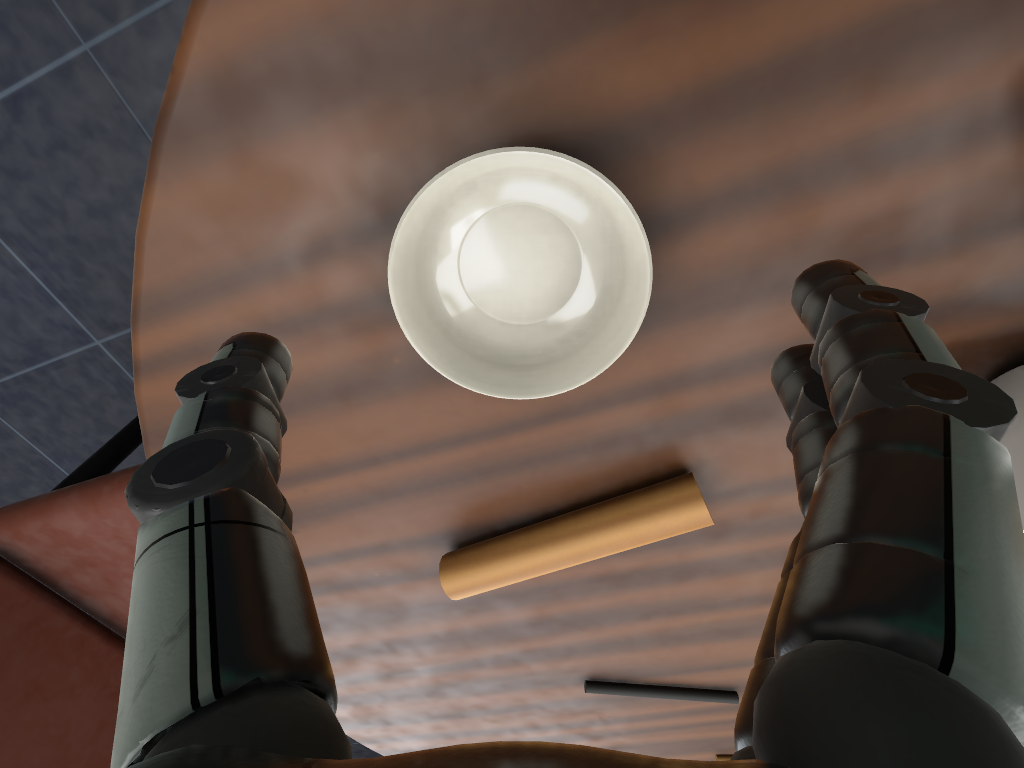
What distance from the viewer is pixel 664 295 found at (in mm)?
255

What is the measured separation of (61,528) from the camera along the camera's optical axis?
80.7 centimetres

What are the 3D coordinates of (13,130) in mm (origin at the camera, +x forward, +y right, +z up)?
(874, -932, 474)

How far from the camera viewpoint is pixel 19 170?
913mm

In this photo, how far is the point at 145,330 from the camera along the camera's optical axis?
0.909ft

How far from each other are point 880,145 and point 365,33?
0.232m

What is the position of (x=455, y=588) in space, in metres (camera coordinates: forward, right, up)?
(0.351, -0.042, -0.154)

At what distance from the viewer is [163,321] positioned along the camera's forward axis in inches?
10.76

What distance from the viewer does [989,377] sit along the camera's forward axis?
277 millimetres

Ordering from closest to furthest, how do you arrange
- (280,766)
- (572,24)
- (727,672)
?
(280,766), (572,24), (727,672)

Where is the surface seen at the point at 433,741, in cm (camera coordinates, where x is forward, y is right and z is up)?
(59.3, -10.0, -45.3)

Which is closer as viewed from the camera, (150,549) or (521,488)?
(150,549)

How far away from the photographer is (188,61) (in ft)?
0.666

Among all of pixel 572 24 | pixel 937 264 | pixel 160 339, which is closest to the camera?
pixel 572 24

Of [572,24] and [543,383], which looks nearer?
[572,24]

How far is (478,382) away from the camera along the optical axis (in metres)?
0.246

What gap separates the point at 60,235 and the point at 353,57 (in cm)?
119.0

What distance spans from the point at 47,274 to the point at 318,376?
1.192 metres

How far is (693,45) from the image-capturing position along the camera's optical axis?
0.638 feet

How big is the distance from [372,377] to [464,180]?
137 millimetres

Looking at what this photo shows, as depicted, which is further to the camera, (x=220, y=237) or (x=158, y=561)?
(x=220, y=237)

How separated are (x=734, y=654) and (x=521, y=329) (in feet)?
1.353

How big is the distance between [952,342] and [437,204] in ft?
0.966
